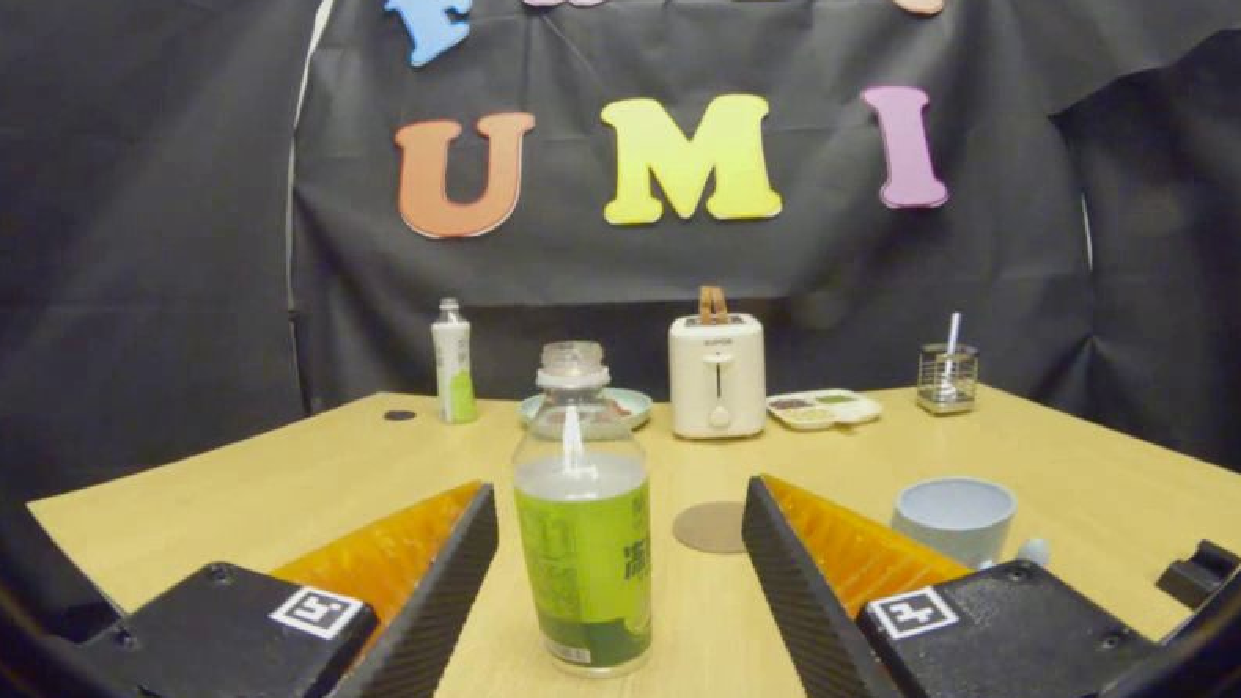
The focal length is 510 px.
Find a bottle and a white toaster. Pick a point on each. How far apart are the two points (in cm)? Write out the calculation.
Bottle: at (581, 513), depth ~ 17.4 cm
White toaster: at (716, 376), depth ~ 59.0 cm
Offset across the image ~ 12.5 cm
Depth offset = 59.0 - 17.4 = 41.6 cm
Straight-line distance = sqrt(offset across the image**2 + depth offset**2) = sqrt(12.5**2 + 41.6**2) = 43.4 cm
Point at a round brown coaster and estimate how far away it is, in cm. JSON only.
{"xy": [708, 529], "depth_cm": 35.2}
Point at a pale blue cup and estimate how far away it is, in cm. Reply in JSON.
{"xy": [953, 516], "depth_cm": 21.2}
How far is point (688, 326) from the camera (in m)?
0.635
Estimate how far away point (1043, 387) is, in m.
0.761
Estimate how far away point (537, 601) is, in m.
0.188
